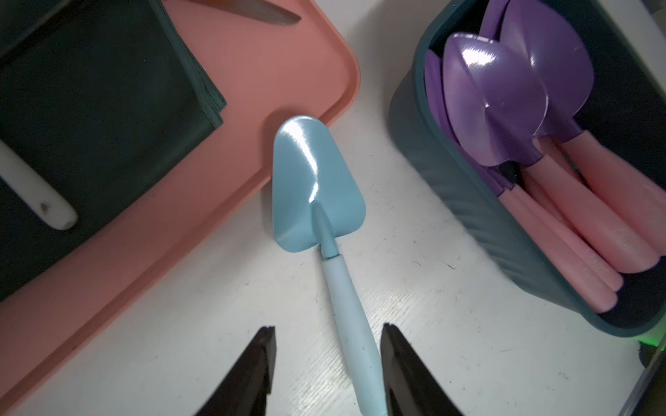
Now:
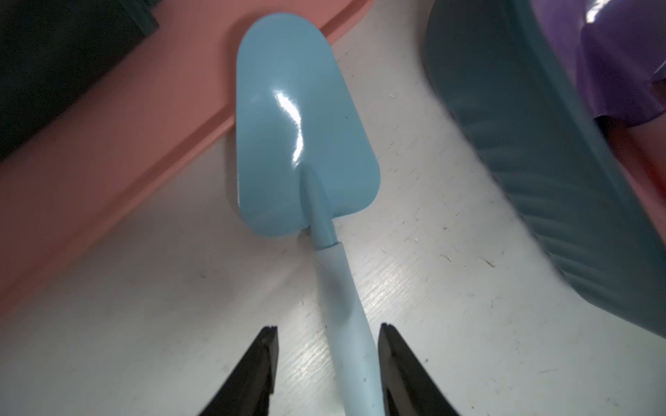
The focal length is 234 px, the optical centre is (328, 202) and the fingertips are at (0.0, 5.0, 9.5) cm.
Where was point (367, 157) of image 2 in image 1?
[356, 195]
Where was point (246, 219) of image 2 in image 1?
[278, 240]
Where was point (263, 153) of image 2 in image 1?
[289, 196]
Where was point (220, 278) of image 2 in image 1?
[258, 285]
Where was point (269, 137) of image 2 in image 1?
[293, 187]
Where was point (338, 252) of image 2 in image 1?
[340, 261]
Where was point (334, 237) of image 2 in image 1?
[336, 250]
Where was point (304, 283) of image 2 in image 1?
[317, 286]
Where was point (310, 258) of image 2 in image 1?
[321, 266]
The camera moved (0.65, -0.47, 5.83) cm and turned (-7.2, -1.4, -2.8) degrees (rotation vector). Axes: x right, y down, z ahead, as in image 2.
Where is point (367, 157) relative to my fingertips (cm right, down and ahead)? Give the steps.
Same point in image 1: (356, 195)
Lens distortion: small, but non-square pixels can throw off triangulation
Estimated depth ≈ 12.2 cm
Right of the camera = (x − centre x) × depth ÷ focal length = (367 − 328) × 12.2 ÷ 234 = 2.0 cm
Down from the camera = (y − centre y) × depth ÷ focal length = (157 − 202) × 12.2 ÷ 234 = -2.3 cm
Offset = (right, down, depth) − fingertips = (2.0, -2.3, 12.2) − (0.0, 5.0, 9.5) = (2.0, -7.3, 2.7) cm
If I closed now, would that point be between the fingertips? no
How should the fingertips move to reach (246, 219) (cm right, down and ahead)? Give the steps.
Same point in image 1: (278, 240)
Lens distortion: small
Without the rotation = (278, 240) rotated by (7.2, 1.4, 2.8) degrees = (283, 208)
Parallax in x = 283 − 246 = 37 px
Pixels from centre = 283 − 328 = -45 px
Depth = (focal length × move right − pixels from centre × move ahead) ÷ parallax = (234 × 0.65 − (-45) × 5.83) ÷ 37 = (152.1 − (-262.35)) ÷ 37 = 414.45 ÷ 37 = 11.2 cm
Right of the camera = (x − centre x) × depth ÷ focal length = (246 − 328) × 11.2 ÷ 234 = -3.9 cm
Down from the camera = (y − centre y) × depth ÷ focal length = (219 − 202) × 11.2 ÷ 234 = 0.8 cm
Offset = (right, down, depth) − fingertips = (-3.9, 0.8, 11.2) − (0.0, 5.0, 9.5) = (-3.9, -4.2, 1.7) cm
If I closed now, would that point be between the fingertips? no
